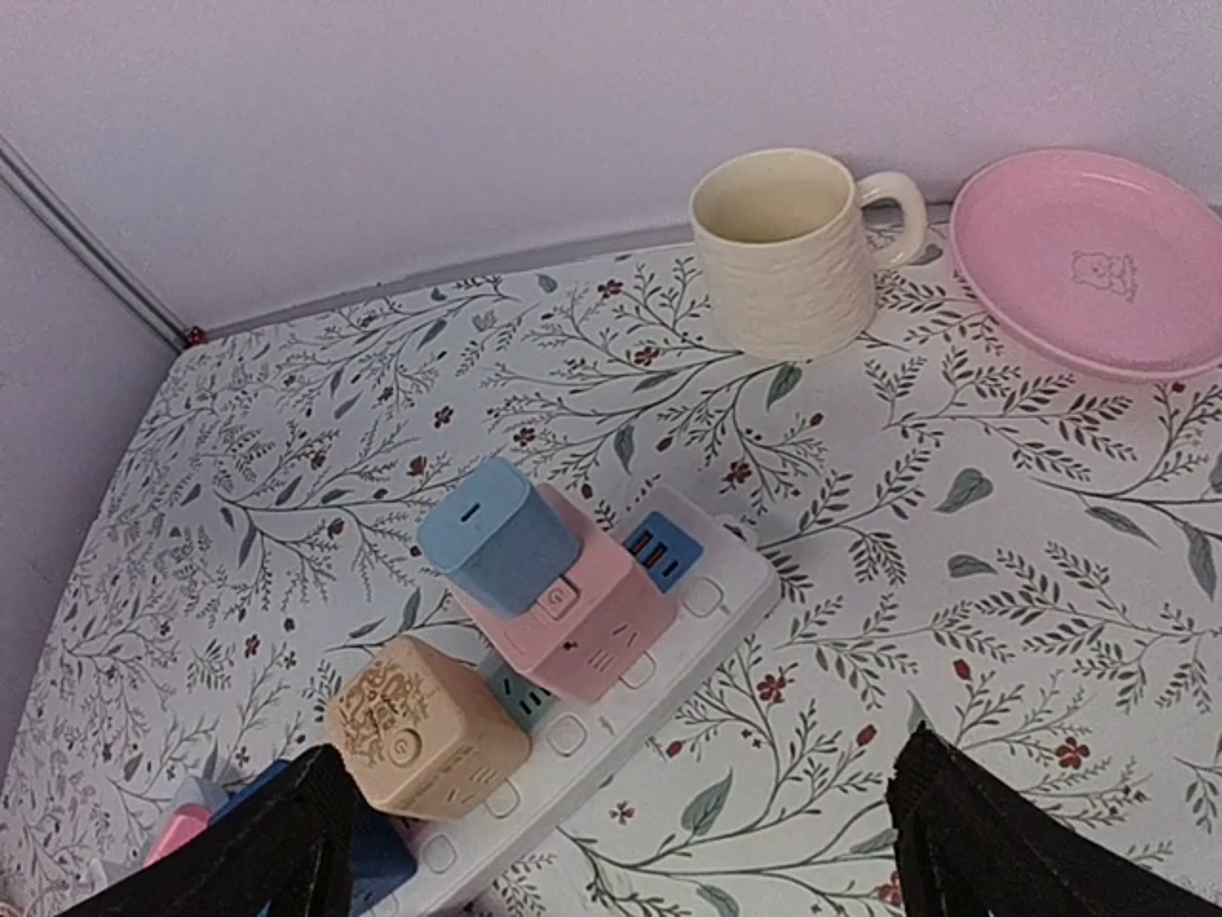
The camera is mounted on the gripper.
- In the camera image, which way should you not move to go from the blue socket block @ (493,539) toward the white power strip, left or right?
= left
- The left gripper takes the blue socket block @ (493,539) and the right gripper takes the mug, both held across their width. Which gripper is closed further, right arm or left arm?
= left arm
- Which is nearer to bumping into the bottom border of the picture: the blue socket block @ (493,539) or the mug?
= the blue socket block
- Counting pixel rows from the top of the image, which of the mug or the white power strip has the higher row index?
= the white power strip
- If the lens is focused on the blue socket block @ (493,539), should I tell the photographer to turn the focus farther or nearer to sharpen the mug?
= farther
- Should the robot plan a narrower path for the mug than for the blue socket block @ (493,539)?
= no
